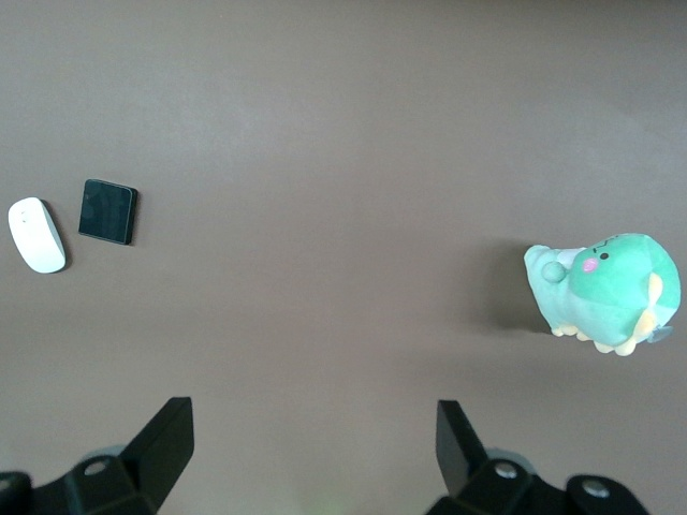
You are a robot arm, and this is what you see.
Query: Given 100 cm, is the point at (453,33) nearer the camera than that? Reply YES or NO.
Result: YES
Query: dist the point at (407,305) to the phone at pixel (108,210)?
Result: Looks like 46 cm.
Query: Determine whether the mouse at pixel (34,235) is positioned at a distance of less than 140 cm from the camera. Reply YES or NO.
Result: YES
